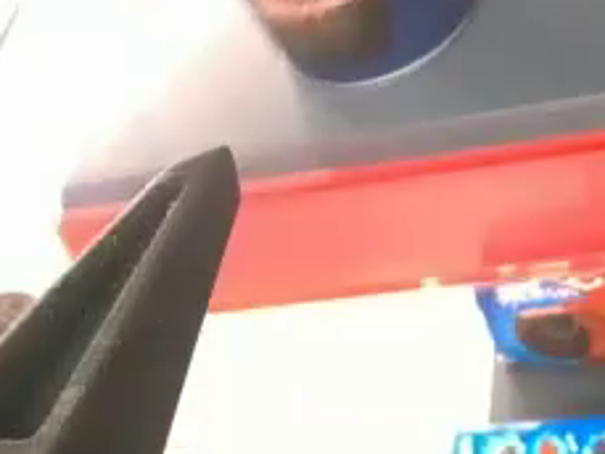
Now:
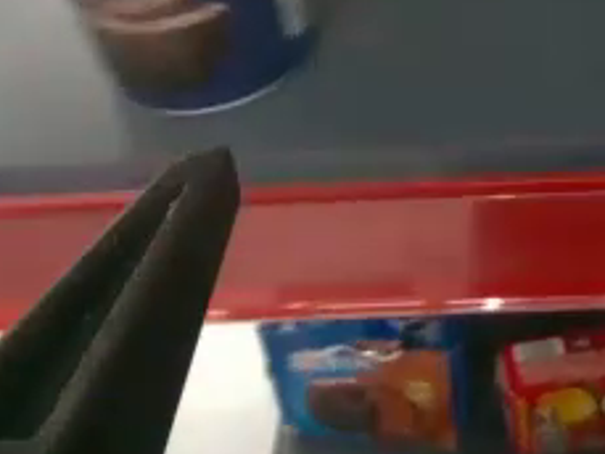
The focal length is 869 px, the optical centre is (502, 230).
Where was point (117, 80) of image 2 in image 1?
[294, 64]
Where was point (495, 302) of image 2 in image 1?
out of view
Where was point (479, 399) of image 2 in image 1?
out of view
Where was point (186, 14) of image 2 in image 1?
out of view
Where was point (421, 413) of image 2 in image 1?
out of view
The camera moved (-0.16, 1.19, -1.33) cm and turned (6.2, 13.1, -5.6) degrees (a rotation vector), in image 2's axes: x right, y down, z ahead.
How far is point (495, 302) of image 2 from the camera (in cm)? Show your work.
Same point in image 1: out of view, so can't triangulate
Depth by eye ~ 24.3 cm
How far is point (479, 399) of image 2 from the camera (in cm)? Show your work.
Same point in image 1: out of view, so can't triangulate
Depth by eye ~ 59.3 cm
